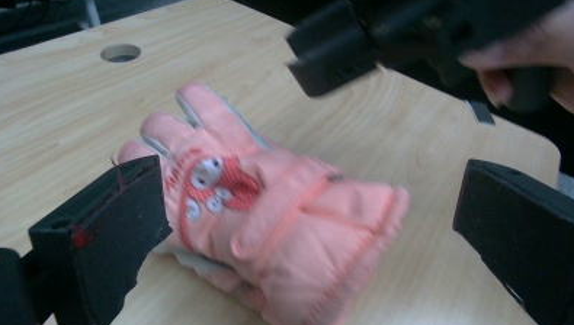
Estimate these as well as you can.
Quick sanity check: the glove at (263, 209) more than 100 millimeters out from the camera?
Yep.
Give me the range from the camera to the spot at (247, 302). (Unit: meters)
0.208 meters.
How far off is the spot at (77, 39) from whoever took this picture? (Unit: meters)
0.421 meters.
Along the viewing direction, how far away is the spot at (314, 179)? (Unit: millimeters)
174 millimeters.
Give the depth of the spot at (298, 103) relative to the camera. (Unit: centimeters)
38.2 centimeters.
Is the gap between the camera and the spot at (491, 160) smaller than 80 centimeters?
Yep.
